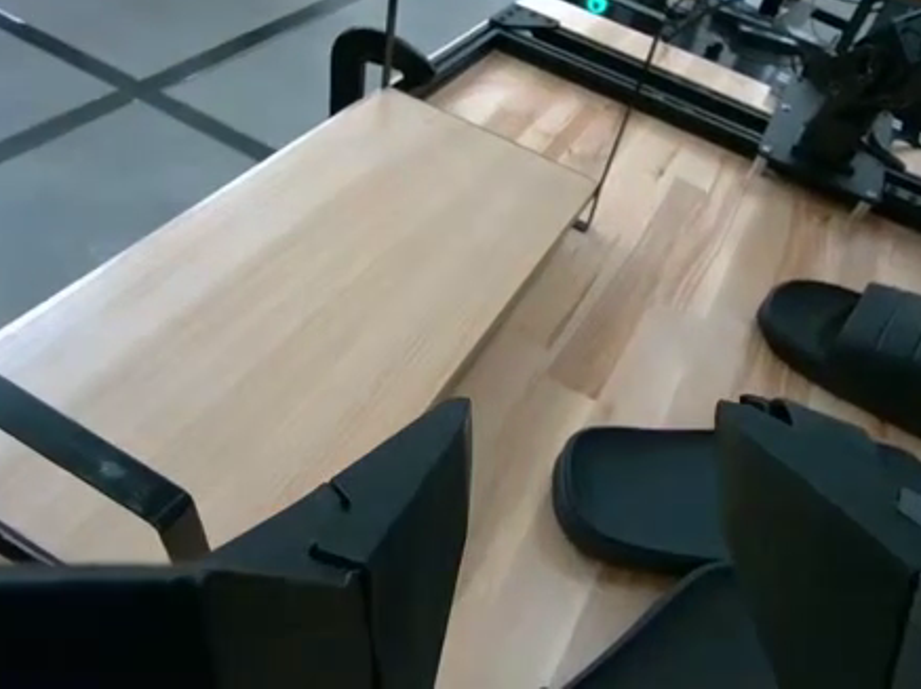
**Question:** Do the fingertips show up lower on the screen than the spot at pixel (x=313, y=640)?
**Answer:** No

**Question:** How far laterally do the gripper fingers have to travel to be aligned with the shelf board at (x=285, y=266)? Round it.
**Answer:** 7 inches left

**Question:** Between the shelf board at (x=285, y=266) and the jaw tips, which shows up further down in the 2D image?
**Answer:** The jaw tips

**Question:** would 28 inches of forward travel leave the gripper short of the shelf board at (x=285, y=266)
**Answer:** No

